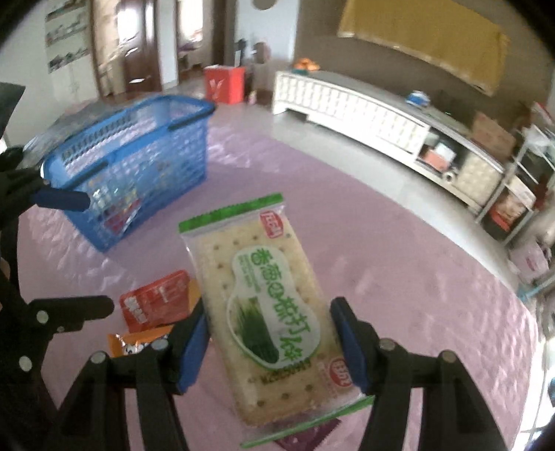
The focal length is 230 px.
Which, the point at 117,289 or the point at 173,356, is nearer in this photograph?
the point at 173,356

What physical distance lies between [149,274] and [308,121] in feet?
5.353

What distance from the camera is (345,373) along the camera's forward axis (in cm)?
7.6

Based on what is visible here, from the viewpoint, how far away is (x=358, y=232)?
0.998 ft

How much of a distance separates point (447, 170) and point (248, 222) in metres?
1.476

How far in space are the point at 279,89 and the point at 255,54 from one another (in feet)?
1.838

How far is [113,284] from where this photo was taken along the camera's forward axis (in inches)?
8.49

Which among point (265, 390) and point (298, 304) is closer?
point (265, 390)

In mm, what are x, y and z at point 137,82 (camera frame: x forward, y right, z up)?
(2184, -1871, 1987)

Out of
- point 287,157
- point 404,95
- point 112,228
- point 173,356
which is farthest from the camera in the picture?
point 404,95

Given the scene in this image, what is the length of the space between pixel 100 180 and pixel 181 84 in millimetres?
3002

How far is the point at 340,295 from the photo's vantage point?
23.9 centimetres

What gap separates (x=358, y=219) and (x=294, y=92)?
1.459m

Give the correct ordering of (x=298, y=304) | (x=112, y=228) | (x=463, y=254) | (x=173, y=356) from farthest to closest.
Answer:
(x=463, y=254) → (x=112, y=228) → (x=298, y=304) → (x=173, y=356)

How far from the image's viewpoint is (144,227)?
27.8cm

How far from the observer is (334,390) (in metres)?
0.072

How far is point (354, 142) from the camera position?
4.645 feet

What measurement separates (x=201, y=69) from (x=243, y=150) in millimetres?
3791

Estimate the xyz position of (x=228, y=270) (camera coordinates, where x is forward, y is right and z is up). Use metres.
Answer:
(0.104, -0.023, -0.021)

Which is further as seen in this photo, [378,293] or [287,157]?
[287,157]

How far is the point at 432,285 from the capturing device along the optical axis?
250mm

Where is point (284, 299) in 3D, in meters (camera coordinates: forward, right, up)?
(0.094, 0.003, -0.032)

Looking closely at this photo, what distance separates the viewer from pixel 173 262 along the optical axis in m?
0.248
